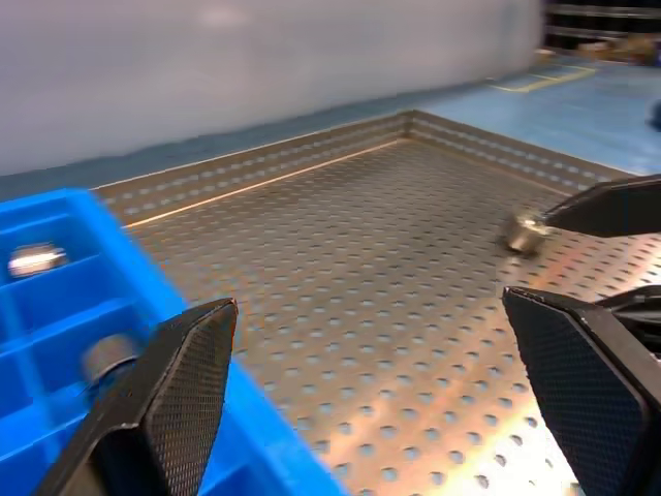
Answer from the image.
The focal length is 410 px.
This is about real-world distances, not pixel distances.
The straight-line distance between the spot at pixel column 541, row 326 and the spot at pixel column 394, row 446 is 16 cm.
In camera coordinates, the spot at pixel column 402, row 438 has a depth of 22 cm.
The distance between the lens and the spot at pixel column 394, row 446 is 22 cm.
